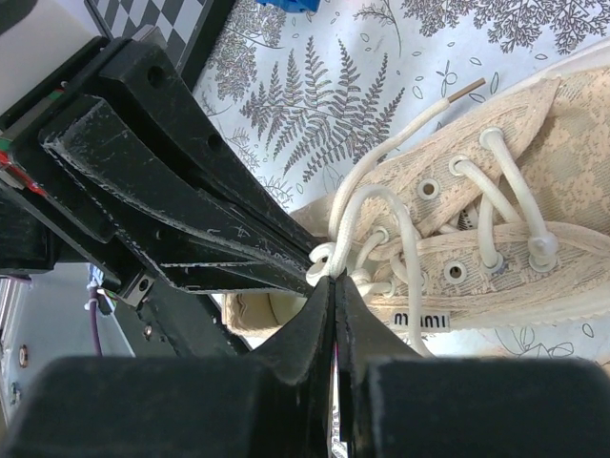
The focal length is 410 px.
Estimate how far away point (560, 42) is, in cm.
19.3
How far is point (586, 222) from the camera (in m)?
0.138
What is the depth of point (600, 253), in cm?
13.8
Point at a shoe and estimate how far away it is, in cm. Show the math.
Position in the image: (558, 210)
Edge pixels: (503, 92), (587, 316)
Span in pixels = sqrt((587 - 503)^2 + (316 - 92)^2) = 239 px
Physical span ≈ 8.7 cm
Depth = focal length * physical span / span in pixels = 410 * 8.7 / 239 = 14.9 cm
